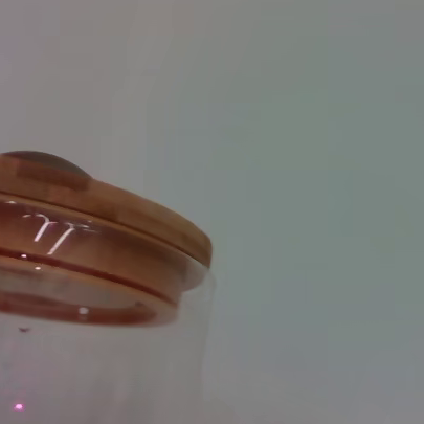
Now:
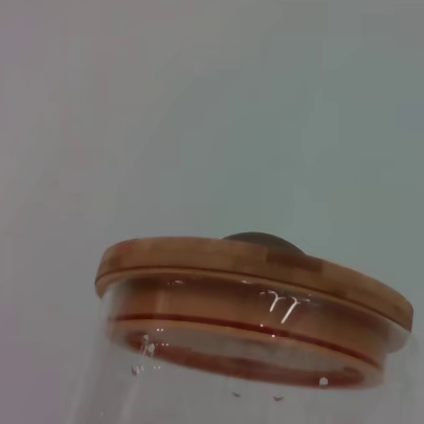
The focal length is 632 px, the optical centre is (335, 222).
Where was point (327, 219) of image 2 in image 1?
[143, 151]
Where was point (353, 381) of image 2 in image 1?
[144, 318]
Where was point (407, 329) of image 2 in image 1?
[204, 264]
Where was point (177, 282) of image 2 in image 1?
out of view
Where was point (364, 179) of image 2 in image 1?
[187, 110]
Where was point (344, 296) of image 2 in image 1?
[117, 220]
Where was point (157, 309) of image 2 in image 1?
out of view
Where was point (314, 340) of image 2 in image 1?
[82, 269]
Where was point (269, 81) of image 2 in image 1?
out of view
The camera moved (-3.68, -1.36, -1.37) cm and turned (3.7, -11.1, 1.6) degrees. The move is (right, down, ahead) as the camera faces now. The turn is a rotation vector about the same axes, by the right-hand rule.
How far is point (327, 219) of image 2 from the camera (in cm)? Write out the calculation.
In image 1: (143, 151)
Lens distortion: small
With the camera's turn undone = (143, 151) rotated by (-3.7, 11.1, -1.6) degrees = (270, 198)
Parallax in x = 270 − 327 = -57 px
Pixels from centre = 270 − 335 = -65 px
Depth = (focal length × move right − pixels from centre × move ahead) / parallax = (632 × (-3.68) − (-65) × (-1.37)) / (-57) = (-2325.76 − 89.05) / (-57) = -2414.81 / (-57) = 42.4 cm
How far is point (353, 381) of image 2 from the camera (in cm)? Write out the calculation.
In image 1: (144, 318)
Lens distortion: small
With the camera's turn undone = (144, 318) rotated by (-3.7, 11.1, -1.6) degrees = (274, 359)
Parallax in x = 274 − 353 = -79 px
Pixels from centre = 274 − 335 = -61 px
Depth = (focal length × move right − pixels from centre × move ahead) / parallax = (632 × (-3.68) − (-61) × (-1.37)) / (-79) = (-2325.76 − 83.57) / (-79) = -2409.33 / (-79) = 30.5 cm
